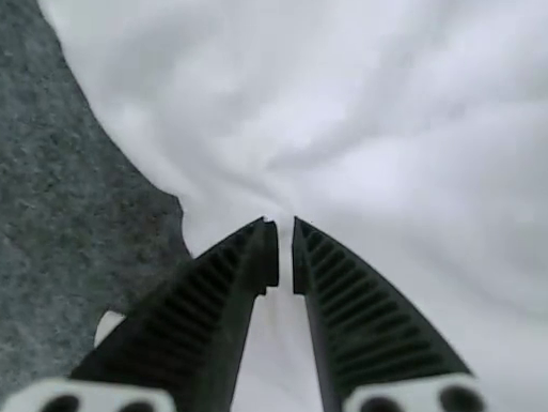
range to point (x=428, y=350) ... 88 millimeters
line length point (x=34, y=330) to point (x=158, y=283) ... 50 millimeters
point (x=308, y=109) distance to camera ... 132 millimeters
